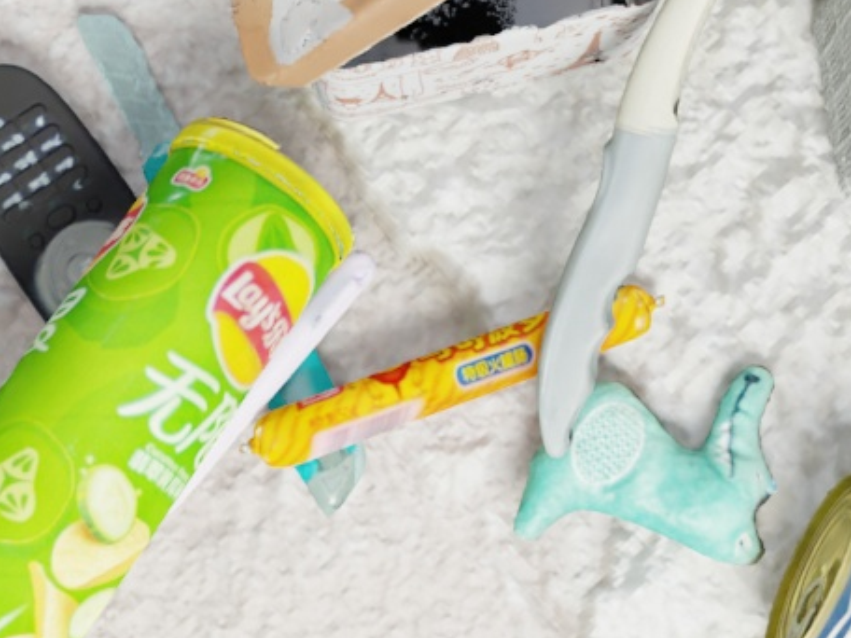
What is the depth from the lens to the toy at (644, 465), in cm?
62.0
